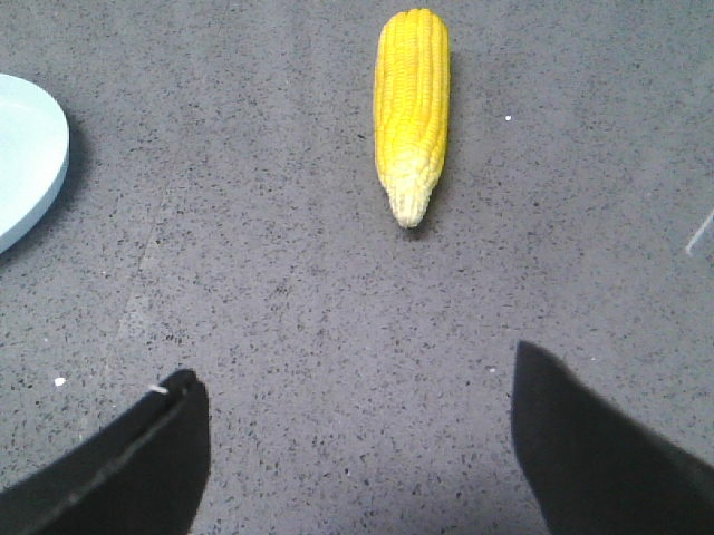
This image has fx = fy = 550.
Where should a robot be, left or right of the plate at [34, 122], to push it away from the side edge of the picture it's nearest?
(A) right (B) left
(B) left
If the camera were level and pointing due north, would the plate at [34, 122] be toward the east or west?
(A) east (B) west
(B) west
